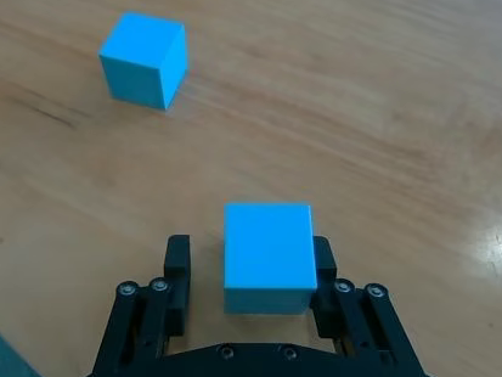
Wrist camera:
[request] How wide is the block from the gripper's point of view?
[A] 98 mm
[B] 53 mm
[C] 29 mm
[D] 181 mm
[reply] C
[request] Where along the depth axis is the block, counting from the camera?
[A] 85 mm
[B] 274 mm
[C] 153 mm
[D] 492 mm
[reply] C
